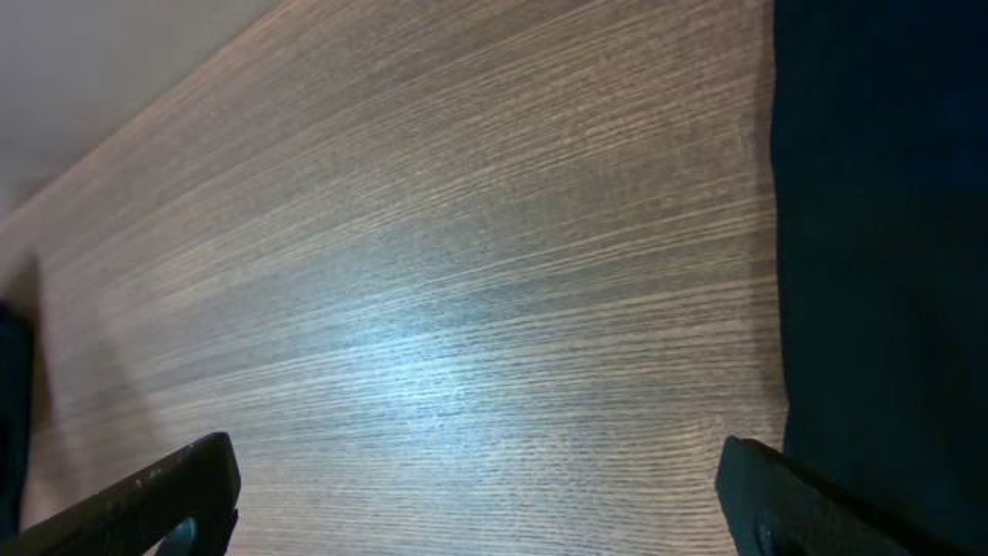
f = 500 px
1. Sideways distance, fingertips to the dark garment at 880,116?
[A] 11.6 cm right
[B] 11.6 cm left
[A] 11.6 cm right
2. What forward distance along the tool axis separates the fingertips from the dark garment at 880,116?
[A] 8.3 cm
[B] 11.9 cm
[A] 8.3 cm
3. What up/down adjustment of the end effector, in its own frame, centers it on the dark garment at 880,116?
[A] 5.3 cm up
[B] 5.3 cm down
[A] 5.3 cm up
